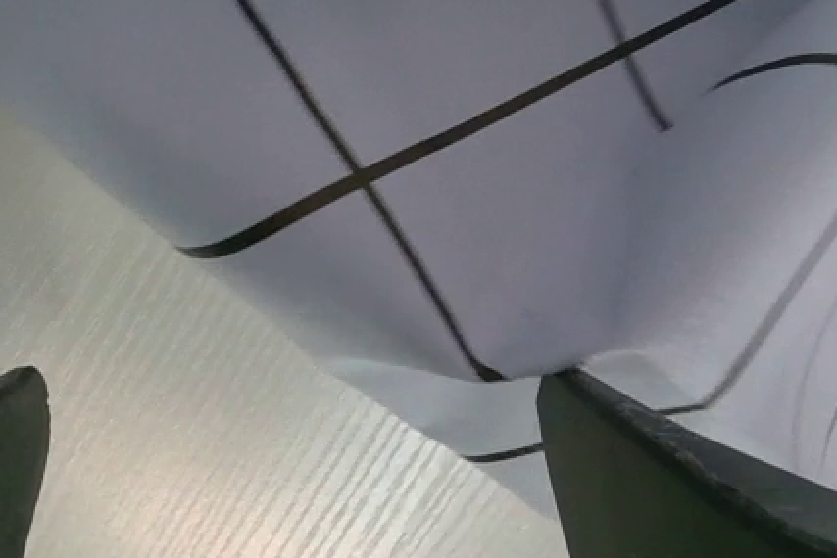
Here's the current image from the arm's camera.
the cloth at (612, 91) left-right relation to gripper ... right
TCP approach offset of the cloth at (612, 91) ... 3in
